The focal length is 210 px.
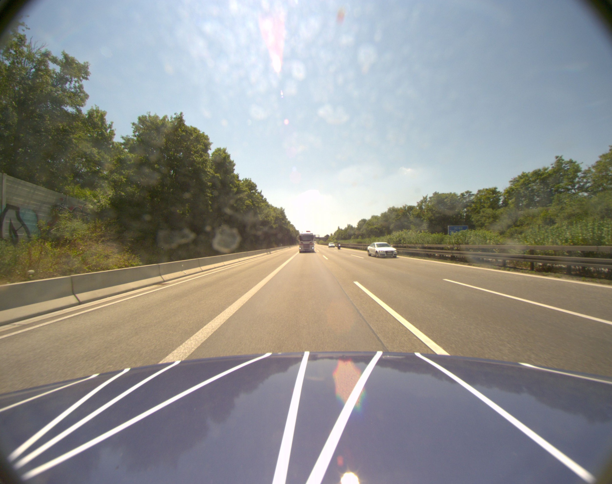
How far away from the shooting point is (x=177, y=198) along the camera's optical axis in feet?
56.7

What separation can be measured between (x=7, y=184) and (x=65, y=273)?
4152 millimetres

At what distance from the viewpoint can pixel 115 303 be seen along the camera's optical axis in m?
6.68

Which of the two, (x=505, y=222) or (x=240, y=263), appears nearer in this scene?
(x=240, y=263)

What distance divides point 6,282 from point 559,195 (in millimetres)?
56678

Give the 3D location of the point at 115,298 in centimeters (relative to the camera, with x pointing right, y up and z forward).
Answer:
(-639, -178, 715)

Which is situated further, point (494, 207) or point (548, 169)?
point (494, 207)

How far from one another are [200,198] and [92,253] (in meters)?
9.63

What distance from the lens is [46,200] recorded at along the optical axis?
1066 centimetres

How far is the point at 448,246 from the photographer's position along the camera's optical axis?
1541 cm

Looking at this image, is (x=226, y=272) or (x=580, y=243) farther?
(x=226, y=272)

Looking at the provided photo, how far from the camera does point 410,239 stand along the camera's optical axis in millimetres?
20639

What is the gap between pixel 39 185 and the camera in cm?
1205

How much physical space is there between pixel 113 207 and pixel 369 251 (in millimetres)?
21811

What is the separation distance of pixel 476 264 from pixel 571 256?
15.9 ft

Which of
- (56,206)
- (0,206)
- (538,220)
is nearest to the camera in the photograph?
(0,206)

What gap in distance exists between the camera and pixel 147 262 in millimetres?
13107

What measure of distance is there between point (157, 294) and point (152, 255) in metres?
8.94

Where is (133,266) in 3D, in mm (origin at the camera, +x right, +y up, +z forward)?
(-9488, -1191, 11736)

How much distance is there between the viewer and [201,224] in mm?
23022

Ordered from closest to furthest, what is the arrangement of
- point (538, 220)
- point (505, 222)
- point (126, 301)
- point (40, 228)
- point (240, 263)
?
point (126, 301) < point (40, 228) < point (240, 263) < point (538, 220) < point (505, 222)

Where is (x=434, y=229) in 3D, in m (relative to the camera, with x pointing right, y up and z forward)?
(31.61, 3.78, 53.46)

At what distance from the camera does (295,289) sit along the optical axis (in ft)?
25.6
